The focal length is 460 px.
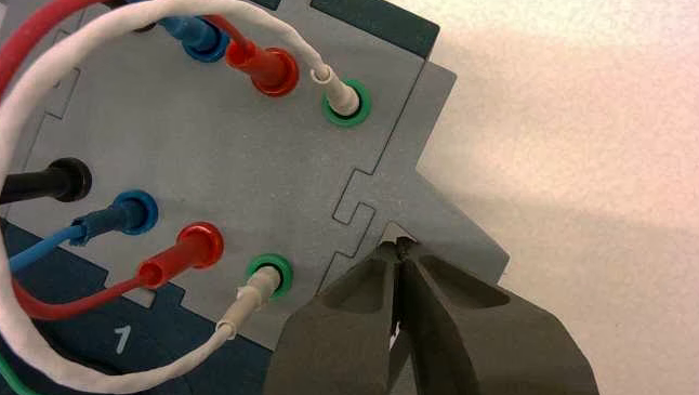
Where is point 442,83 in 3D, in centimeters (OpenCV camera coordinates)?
(2.6, -3.2, 12.8)

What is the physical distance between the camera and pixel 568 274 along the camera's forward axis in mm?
216

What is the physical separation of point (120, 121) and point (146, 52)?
23 millimetres

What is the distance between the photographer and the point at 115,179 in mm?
145

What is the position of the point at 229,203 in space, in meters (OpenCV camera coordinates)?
(-0.036, 0.002, 0.141)

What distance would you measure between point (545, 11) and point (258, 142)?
0.487ft

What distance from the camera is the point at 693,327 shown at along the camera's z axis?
0.213 meters

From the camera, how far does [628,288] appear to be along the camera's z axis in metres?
0.214

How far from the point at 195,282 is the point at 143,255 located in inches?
0.73

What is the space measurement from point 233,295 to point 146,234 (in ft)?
0.108

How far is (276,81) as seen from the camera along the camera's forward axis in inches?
5.05

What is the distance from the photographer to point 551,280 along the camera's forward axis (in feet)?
0.714

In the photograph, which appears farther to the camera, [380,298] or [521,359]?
[380,298]

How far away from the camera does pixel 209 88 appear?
0.448 ft

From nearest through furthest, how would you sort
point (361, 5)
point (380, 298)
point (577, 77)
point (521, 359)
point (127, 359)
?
point (521, 359) → point (380, 298) → point (361, 5) → point (127, 359) → point (577, 77)

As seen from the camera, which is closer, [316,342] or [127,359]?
[316,342]

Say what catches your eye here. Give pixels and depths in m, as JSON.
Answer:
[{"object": "grey jack plate", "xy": [216, 147], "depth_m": 0.139}]

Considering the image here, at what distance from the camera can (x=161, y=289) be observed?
149mm
